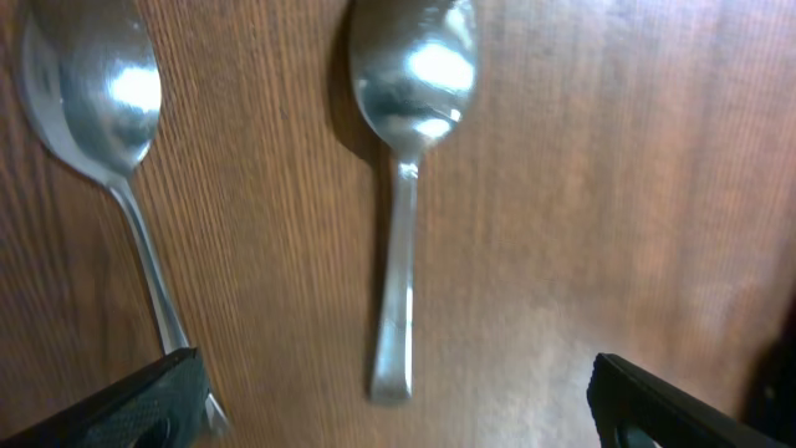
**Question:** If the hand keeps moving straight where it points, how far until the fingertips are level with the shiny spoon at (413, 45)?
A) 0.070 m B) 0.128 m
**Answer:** A

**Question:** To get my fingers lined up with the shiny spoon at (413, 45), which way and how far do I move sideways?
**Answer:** 0.006 m right.

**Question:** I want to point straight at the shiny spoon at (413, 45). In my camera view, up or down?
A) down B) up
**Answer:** B

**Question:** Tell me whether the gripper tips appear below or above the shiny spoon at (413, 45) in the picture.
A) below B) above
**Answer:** A

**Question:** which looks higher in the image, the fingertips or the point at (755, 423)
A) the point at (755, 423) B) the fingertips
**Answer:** B

